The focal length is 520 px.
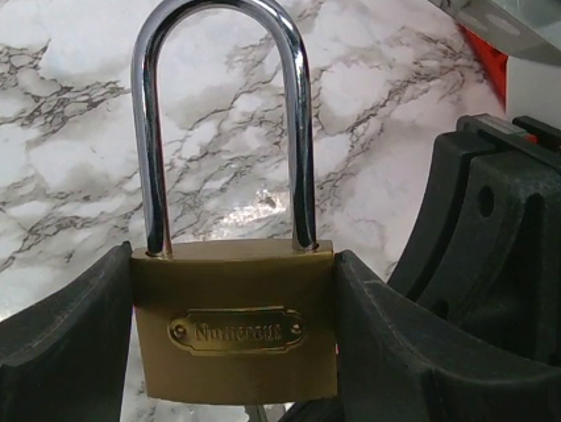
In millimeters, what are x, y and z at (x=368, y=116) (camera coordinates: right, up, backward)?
(68, 73, -402)

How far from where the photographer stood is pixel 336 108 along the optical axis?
0.391 meters

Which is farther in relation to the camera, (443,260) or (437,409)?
(443,260)

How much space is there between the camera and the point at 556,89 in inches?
5.42

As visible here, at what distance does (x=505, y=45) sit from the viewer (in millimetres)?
144

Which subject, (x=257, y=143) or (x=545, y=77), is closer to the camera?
(x=545, y=77)

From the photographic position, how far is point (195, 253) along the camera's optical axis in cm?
14.1

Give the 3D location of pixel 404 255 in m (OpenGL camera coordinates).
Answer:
(0.038, -0.014, -0.162)

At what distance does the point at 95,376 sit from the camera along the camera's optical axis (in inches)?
4.05

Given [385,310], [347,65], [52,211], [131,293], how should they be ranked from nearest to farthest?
[385,310], [131,293], [52,211], [347,65]

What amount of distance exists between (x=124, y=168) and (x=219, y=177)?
6.1 centimetres

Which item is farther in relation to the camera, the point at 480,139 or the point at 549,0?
the point at 480,139

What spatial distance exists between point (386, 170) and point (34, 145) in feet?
0.809

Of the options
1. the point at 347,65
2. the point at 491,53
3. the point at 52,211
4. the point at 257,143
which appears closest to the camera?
the point at 52,211

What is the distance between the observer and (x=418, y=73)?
43.3 centimetres

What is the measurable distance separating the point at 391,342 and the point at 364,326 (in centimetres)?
1.8

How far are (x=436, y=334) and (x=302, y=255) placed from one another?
0.053 meters

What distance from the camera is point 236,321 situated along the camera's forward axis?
138mm

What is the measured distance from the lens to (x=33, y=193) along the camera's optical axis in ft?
0.959

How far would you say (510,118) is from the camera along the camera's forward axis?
166 mm

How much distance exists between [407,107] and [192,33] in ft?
0.590

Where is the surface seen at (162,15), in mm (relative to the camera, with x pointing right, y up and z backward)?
(-29, 48, -125)

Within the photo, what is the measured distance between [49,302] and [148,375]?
0.167 feet
